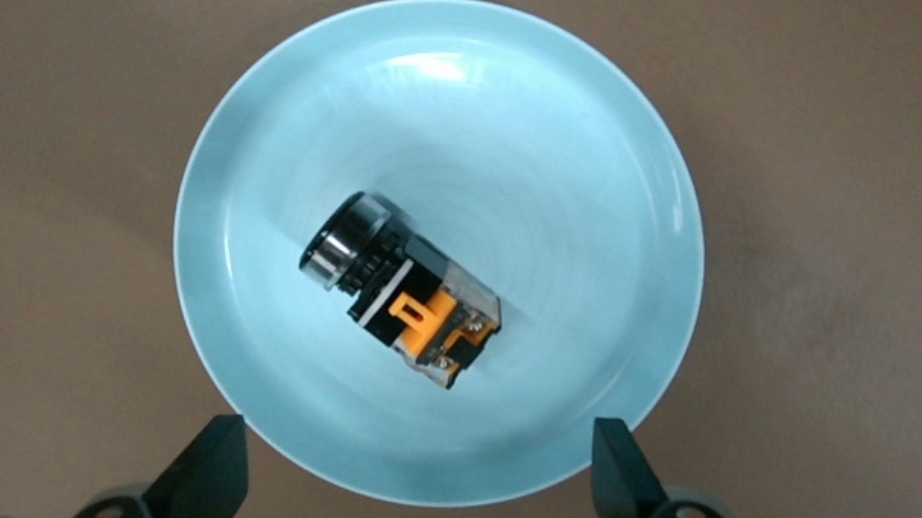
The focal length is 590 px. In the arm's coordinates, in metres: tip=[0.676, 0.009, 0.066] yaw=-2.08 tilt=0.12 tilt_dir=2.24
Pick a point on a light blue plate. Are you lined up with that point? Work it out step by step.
Light blue plate: at (523, 155)
Where the gripper would land: (431, 383)
Error right in the picture ≈ 0.033 m
Error up in the picture ≈ 0.076 m
Picture right, in the arm's axes = (cos(yaw), sin(yaw)) = (cos(-2.08), sin(-2.08)) = (-0.487, -0.873)
Picture up, in the arm's axes = (-sin(yaw), cos(yaw)) = (0.873, -0.487)
Move = error right × picture right + error up × picture up = 0.033 × (-0.487, -0.873) + 0.076 × (0.873, -0.487) = (0.050, -0.066) m
Target = tip + move = (0.676, 0.009) + (0.050, -0.066) = (0.726, -0.057) m
Distance to move = √(0.050² + (-0.066)²) = 0.083 m
Lined up (within 0.02 m)? 0.083 ≥ 0.02, so no
